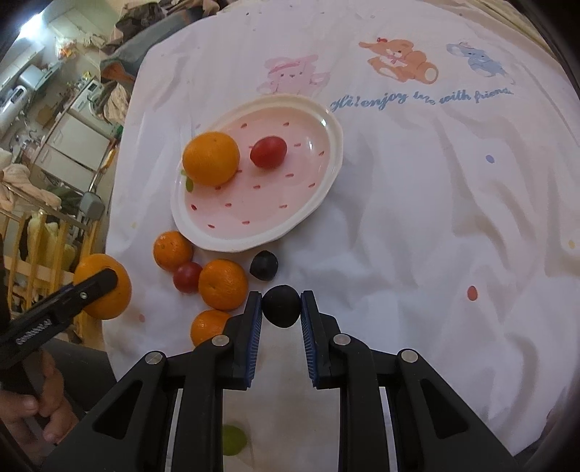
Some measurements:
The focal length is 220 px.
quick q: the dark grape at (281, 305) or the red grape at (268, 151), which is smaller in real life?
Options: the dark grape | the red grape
the dark grape
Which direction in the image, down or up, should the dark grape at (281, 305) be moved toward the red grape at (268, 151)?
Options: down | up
up
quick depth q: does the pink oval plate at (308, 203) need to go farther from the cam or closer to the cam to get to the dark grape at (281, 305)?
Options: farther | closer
closer
